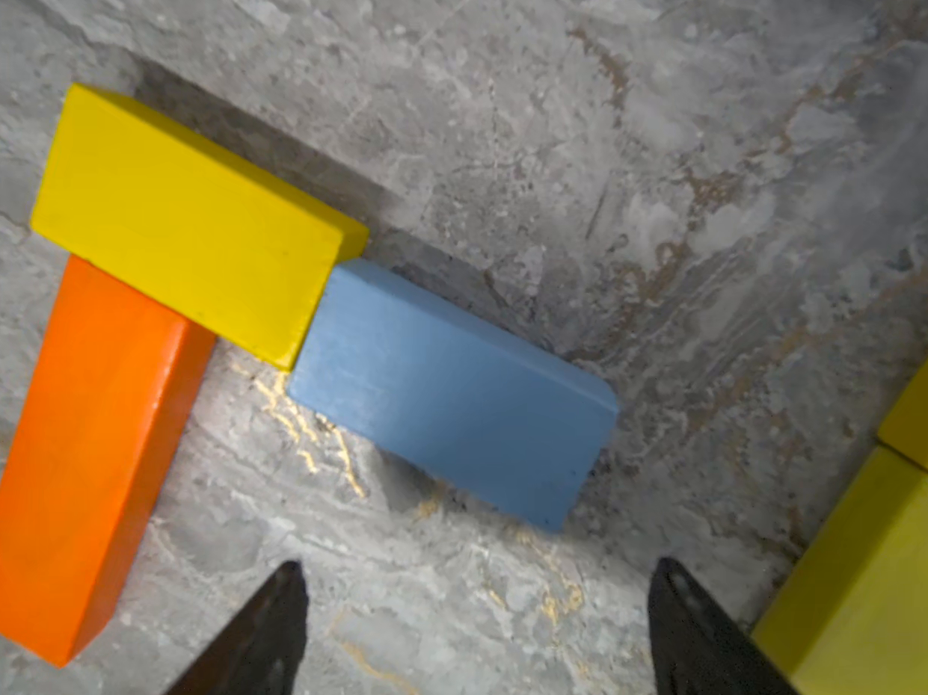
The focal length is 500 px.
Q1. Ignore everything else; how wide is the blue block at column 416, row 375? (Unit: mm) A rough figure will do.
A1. 30

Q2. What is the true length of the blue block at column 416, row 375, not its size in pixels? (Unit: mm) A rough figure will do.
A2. 59

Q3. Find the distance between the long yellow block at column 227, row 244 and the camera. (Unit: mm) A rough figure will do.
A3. 98

